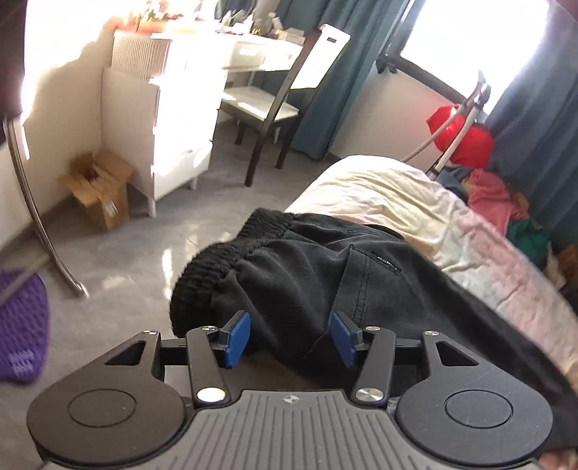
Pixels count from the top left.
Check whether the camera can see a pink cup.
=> No
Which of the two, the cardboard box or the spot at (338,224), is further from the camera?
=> The cardboard box
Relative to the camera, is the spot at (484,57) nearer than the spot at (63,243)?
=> No
